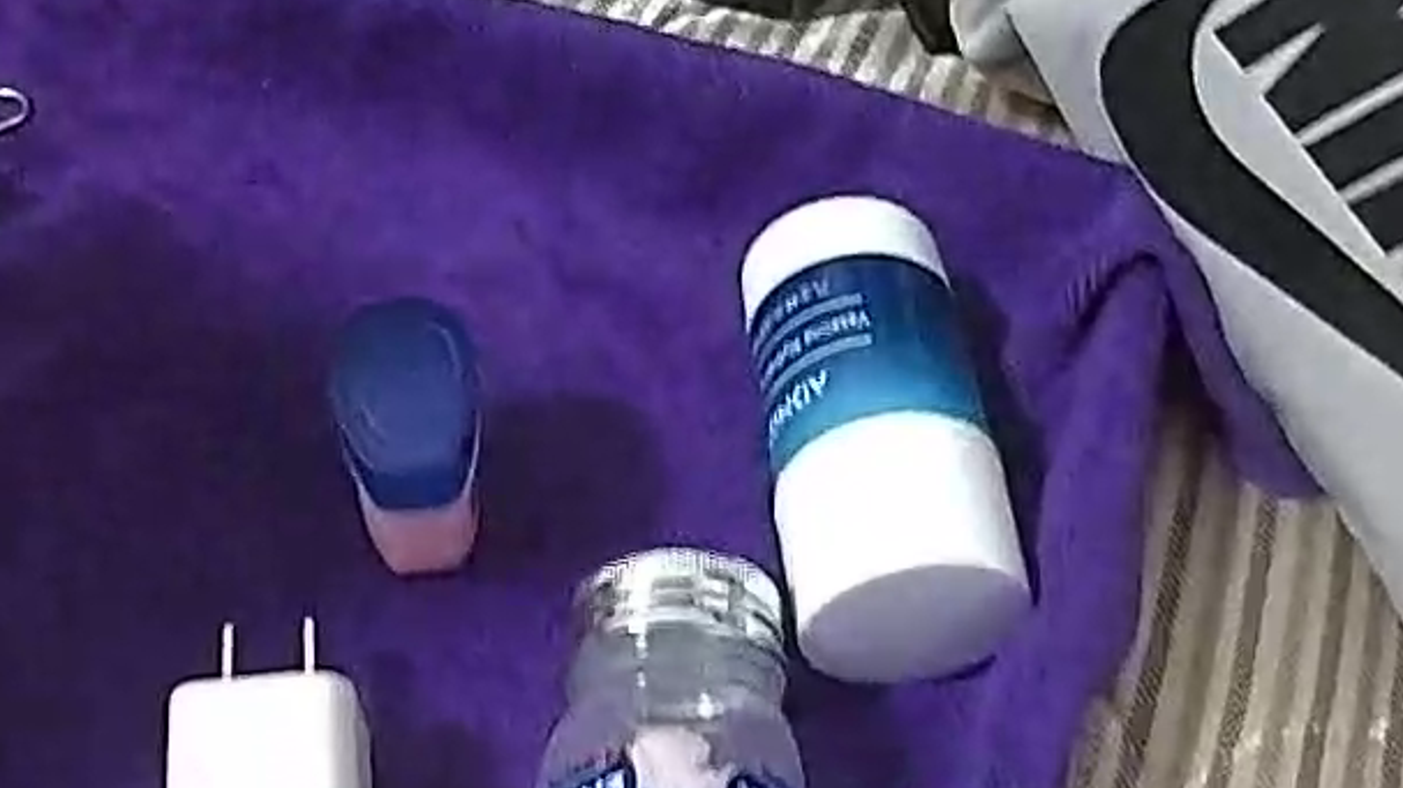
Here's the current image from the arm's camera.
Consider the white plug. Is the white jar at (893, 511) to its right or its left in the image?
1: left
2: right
2
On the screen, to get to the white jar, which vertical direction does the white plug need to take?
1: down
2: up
2
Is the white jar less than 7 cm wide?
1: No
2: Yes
2
